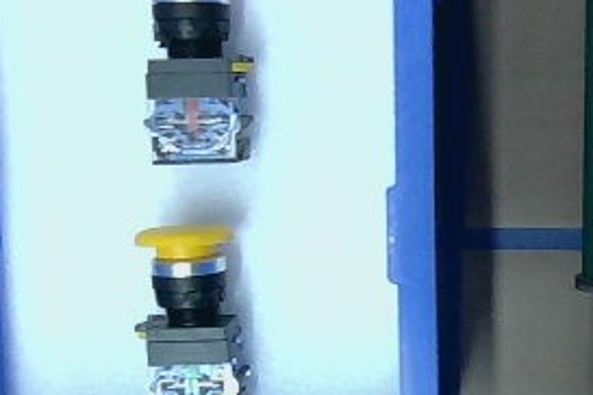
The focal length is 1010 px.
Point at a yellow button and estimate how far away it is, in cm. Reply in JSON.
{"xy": [174, 241], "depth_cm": 38.5}
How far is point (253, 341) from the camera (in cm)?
42.0
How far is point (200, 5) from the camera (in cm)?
37.3
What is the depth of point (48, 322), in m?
0.421
